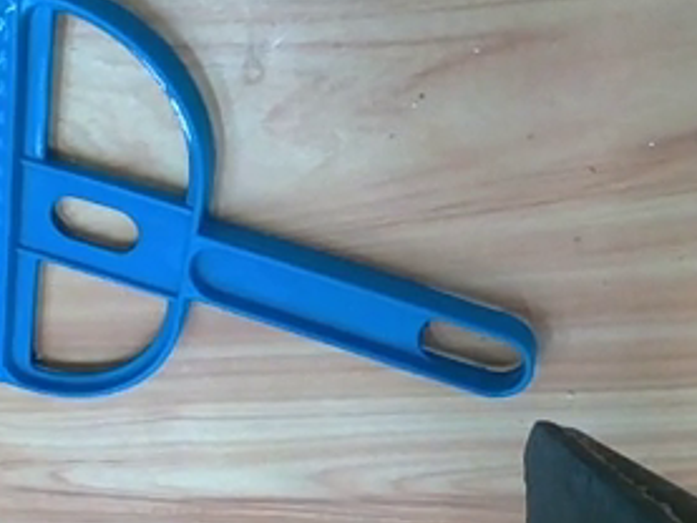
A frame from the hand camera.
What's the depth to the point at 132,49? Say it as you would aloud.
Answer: two hundred seven millimetres
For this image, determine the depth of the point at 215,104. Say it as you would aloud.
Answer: two hundred nineteen millimetres
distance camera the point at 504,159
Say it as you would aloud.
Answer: two hundred fourteen millimetres
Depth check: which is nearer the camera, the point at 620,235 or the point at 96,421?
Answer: the point at 620,235
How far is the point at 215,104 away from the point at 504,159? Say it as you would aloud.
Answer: fifty-eight millimetres
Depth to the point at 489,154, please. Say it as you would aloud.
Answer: two hundred fourteen millimetres
